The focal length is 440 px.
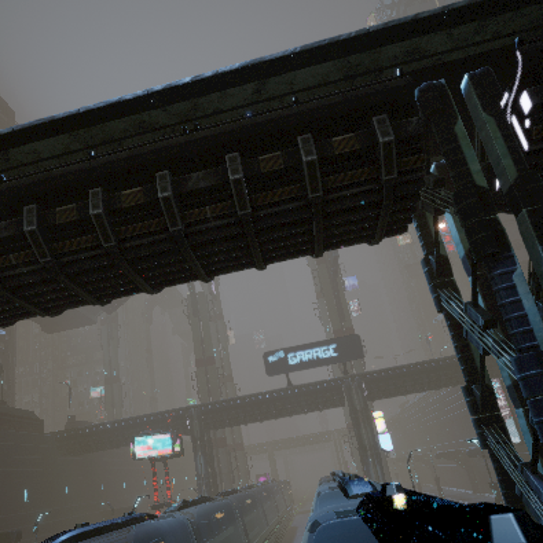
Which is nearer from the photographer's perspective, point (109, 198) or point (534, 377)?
point (534, 377)

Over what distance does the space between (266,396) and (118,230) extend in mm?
31330

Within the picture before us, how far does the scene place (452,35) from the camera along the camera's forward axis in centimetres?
832

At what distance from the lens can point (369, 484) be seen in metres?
7.89

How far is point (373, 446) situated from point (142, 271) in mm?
29847

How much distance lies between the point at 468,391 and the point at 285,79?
276 inches

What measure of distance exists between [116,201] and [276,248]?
344cm

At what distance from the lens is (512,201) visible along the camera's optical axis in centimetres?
807

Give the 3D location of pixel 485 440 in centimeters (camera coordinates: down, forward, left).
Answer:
(337, 863, -423)

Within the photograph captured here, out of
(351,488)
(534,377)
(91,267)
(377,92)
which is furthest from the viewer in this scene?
(91,267)

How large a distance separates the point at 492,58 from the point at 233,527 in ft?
68.6

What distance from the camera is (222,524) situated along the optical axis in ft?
67.4

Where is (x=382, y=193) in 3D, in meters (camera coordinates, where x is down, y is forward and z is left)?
(-1.40, 8.63, -2.04)

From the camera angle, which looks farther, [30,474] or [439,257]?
[30,474]

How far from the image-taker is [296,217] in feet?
28.6

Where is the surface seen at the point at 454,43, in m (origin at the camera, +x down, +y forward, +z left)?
(-3.88, 8.49, -3.13)

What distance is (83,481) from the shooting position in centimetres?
3874

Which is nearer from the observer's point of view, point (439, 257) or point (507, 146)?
point (507, 146)

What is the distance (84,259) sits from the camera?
8738mm

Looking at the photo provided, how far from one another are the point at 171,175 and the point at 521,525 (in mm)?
8008

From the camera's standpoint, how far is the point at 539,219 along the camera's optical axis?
25.2 feet

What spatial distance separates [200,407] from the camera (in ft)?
119

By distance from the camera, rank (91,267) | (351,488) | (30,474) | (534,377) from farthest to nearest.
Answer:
(30,474) → (91,267) → (351,488) → (534,377)
